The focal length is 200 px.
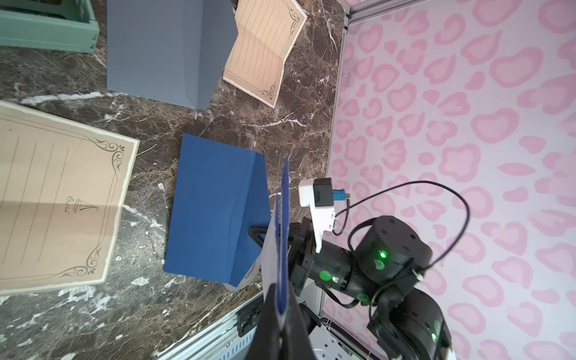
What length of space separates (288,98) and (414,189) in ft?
1.392

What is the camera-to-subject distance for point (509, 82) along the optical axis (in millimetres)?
417

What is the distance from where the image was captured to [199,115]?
33.0 centimetres

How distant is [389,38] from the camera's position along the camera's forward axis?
1.841ft

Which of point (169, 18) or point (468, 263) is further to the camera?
point (468, 263)

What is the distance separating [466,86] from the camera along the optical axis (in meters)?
0.465

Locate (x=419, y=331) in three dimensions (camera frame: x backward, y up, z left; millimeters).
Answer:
(-240, -170, -165)

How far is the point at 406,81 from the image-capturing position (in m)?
0.546

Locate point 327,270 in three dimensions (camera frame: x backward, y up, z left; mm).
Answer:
(-277, -117, -63)

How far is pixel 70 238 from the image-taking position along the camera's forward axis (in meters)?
0.241

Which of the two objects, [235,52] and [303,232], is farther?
[235,52]

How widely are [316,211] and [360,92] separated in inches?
20.29

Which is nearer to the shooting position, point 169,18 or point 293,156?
point 169,18

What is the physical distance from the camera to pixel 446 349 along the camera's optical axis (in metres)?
0.267

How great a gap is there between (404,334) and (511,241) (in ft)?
1.364

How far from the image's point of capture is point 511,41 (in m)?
0.408

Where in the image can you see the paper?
[269,255]

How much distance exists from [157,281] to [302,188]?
0.286 meters
